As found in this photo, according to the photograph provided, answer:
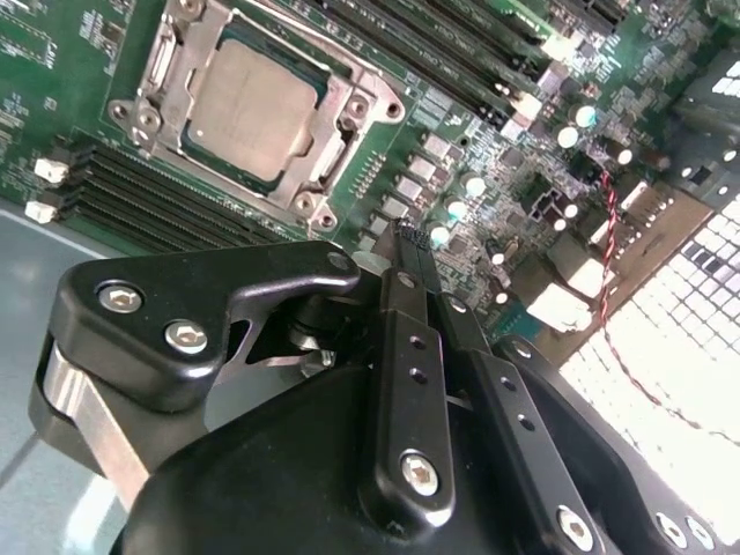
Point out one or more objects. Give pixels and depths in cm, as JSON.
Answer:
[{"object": "cpu cover", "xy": [338, 91], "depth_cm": 17.2}]

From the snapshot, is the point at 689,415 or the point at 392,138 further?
the point at 392,138

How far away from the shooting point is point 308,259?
0.364 ft

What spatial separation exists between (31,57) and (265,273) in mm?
154

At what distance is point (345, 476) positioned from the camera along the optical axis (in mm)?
67

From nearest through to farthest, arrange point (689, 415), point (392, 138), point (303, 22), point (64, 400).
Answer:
point (64, 400) → point (689, 415) → point (303, 22) → point (392, 138)

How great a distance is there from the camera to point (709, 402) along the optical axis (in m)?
0.14

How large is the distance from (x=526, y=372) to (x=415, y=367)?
3.8 centimetres

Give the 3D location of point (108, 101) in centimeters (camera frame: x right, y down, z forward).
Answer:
(-10.4, -6.9, 18.1)

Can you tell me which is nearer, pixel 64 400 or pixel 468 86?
pixel 64 400

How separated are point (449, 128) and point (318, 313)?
11.1cm

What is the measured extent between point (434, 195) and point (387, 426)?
14.5 centimetres

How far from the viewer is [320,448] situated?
7.0cm

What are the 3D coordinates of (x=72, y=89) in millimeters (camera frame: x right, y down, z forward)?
(-117, -73, 178)

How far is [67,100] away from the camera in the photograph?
0.18m

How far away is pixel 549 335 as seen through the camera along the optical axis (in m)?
0.22

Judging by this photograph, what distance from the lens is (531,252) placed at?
21.4 cm

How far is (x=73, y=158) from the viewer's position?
175 millimetres
